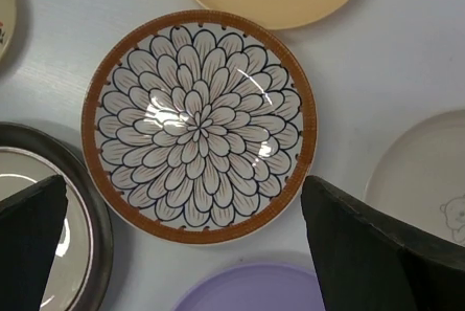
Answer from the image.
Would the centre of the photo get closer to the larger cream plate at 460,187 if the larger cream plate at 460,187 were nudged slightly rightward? no
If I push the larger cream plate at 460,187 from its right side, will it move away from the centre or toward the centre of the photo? toward the centre
